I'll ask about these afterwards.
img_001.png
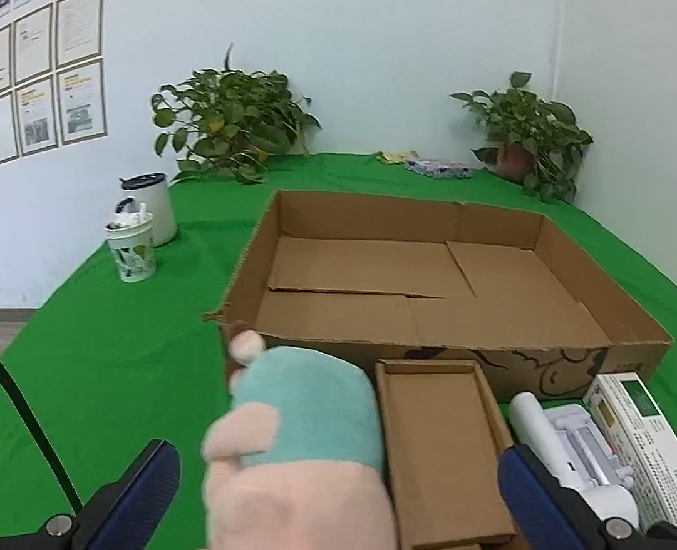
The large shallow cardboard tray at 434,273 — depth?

~52.1 cm.

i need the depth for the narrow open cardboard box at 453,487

~19.7 cm.

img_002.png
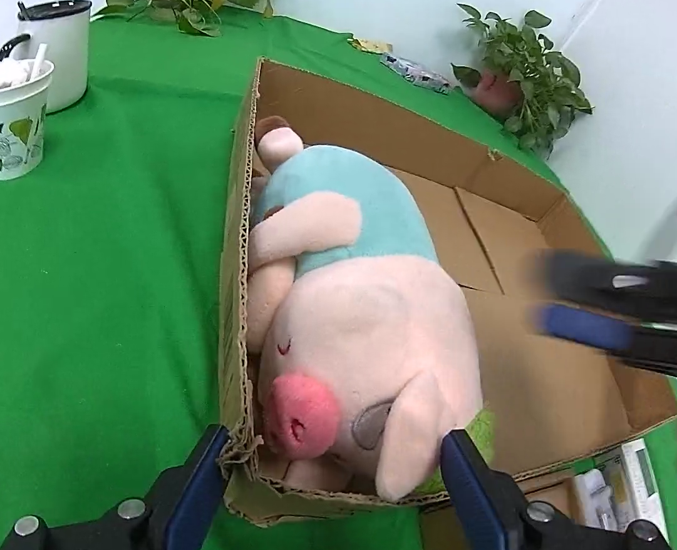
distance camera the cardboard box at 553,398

~29.7 cm.

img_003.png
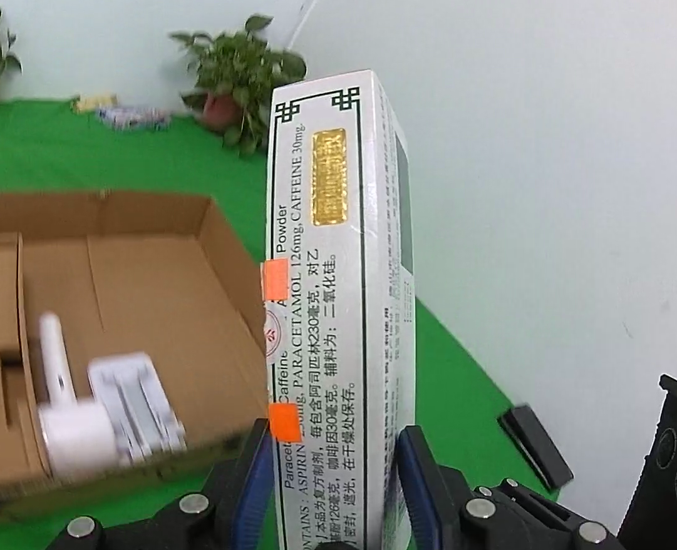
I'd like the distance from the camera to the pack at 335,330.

~11.2 cm.

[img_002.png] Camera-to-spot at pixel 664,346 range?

~13.2 cm.

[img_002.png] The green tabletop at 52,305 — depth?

~17.8 cm.

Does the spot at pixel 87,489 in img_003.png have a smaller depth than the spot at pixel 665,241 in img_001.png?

Yes.

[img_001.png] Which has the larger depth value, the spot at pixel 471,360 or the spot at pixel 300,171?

The spot at pixel 300,171.

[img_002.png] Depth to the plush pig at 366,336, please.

~12.7 cm.

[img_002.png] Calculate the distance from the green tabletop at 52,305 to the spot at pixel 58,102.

~25.1 cm.

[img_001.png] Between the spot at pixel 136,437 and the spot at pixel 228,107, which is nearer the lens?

The spot at pixel 136,437.

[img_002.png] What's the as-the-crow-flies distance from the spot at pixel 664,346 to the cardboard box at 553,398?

~18.8 cm.

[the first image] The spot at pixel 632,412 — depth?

~26.1 cm.

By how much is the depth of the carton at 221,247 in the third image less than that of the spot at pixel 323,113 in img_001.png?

72.3 cm.

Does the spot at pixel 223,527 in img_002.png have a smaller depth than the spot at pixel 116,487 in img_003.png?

Yes.

